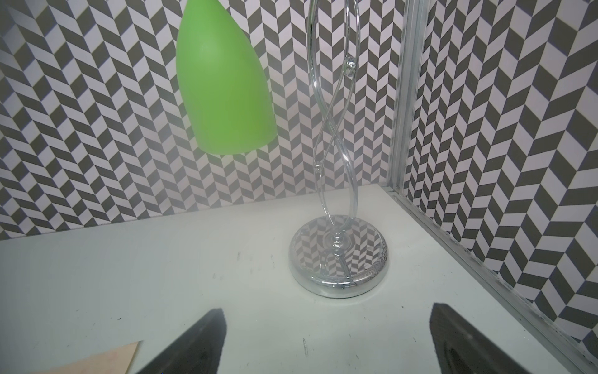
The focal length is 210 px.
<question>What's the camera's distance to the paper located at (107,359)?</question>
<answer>about 20.7 cm</answer>
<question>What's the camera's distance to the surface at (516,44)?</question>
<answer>about 26.4 cm</answer>
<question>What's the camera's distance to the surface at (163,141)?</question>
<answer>about 43.4 cm</answer>
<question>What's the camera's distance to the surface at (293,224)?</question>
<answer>about 39.1 cm</answer>
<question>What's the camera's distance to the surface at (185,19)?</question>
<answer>about 17.1 cm</answer>
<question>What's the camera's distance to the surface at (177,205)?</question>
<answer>about 48.0 cm</answer>
